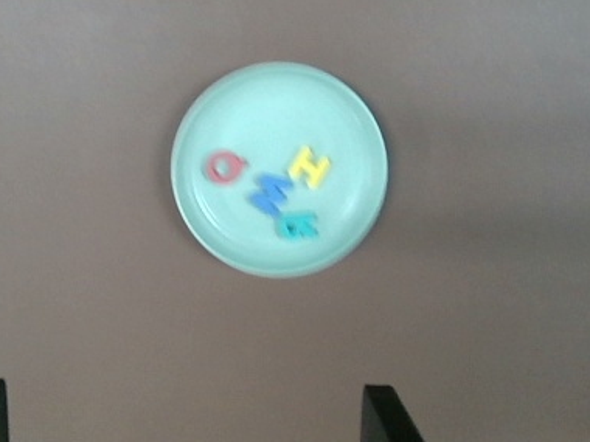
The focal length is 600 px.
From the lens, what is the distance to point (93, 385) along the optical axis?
0.62m

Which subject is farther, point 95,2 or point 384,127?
point 384,127

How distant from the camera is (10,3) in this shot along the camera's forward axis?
0.52 meters

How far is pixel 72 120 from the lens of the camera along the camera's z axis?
55.5 centimetres

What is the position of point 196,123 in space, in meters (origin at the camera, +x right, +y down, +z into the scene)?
(-0.092, -0.092, 0.553)

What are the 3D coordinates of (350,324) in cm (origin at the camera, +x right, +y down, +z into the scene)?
(5.4, 10.5, 63.2)

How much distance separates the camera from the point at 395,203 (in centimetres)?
60.4

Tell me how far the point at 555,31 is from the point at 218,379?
1.550ft

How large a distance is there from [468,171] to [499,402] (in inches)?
9.90

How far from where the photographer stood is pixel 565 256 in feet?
2.08

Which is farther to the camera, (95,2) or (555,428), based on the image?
(555,428)

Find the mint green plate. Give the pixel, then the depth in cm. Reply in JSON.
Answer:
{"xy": [278, 168], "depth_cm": 58.0}

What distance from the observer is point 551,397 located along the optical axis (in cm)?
67.3

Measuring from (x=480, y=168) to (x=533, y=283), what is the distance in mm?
133

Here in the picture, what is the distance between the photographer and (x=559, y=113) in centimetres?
59.7

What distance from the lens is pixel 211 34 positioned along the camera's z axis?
54.8 cm

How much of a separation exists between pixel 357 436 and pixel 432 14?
43.7 centimetres

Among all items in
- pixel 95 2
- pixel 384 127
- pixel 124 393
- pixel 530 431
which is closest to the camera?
pixel 95 2
